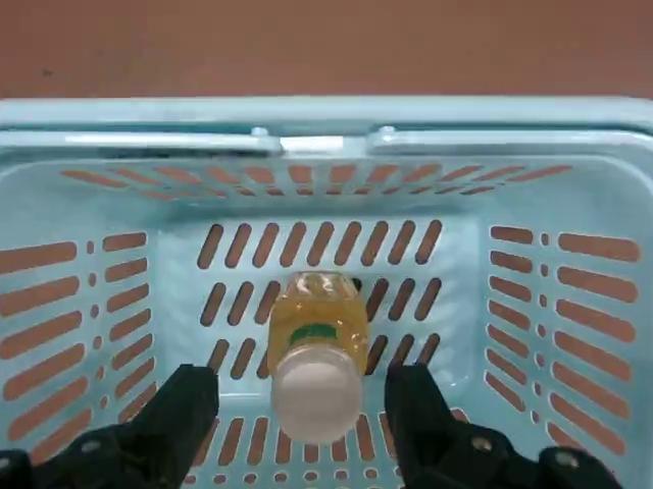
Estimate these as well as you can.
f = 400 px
Depth reading at the juice bottle at (317, 358)? A rough figure will do. Answer: 170 mm
How far is the juice bottle at (317, 358) away from the spot at pixel (511, 181)? A rough figure will do. Answer: 149 mm
How long would a straight line from the spot at pixel (179, 194) to the spot at pixel (50, 419) be? A rough figure will do. Answer: 143 mm
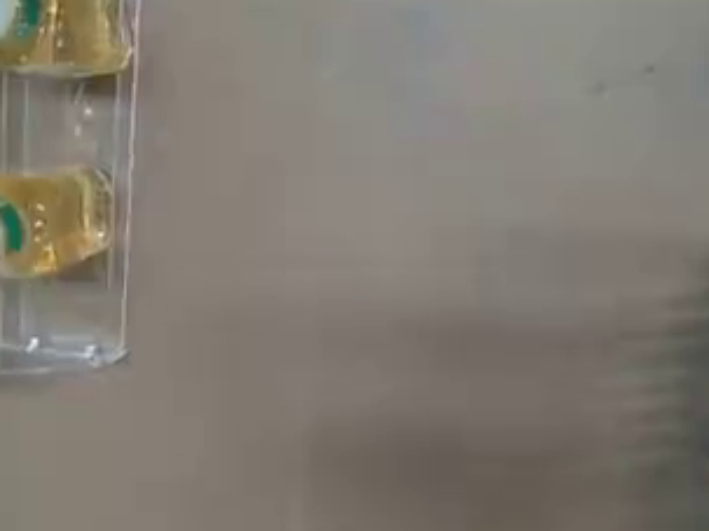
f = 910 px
Depth reading at the spot at pixel (66, 527)? A rough figure will do. Answer: 650 mm
How far is the spot at pixel (471, 349) away from the spot at pixel (106, 527)? A rough figure will do. Answer: 291 mm
How long would a straight line from the spot at pixel (663, 141) to the spot at pixel (494, 352) be? A rough figure will do. Answer: 174 mm
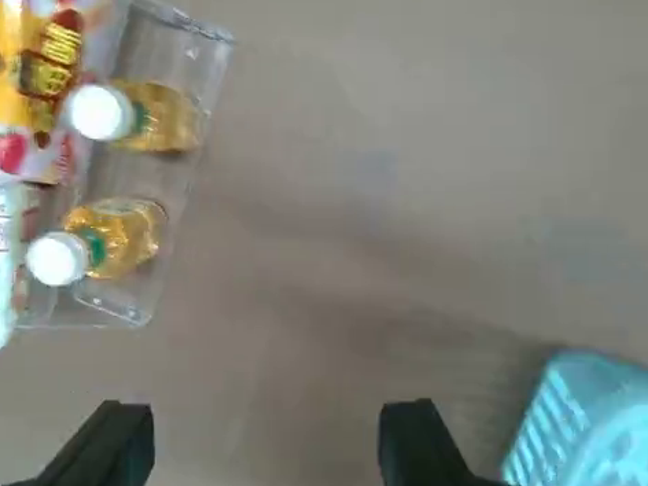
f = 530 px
Depth reading at the shelf at (175, 45)? A rough figure will do. Answer: 520 mm
How far is the basket at (630, 445) away from the shelf at (175, 45)? A rough figure will do. Answer: 515 mm
How long would a straight line from the spot at pixel (514, 433) to the spot at pixel (158, 398) be? A rough figure will do. Answer: 388 mm
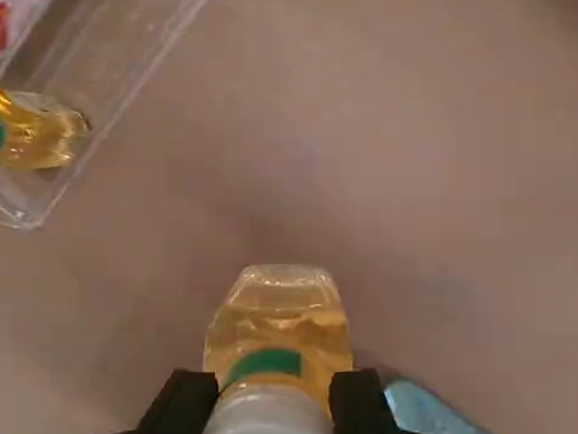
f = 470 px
Depth reading at the spot at pixel (374, 103)? A rough figure will do. Answer: 477 mm
How far is the spot at pixel (131, 424) away from the spot at pixel (353, 151)? A rough figure will do. Answer: 404 mm
How long would a straight line from the spot at pixel (374, 103) to the spot at pixel (310, 130) be? A rough figure will do. Answer: 70 mm
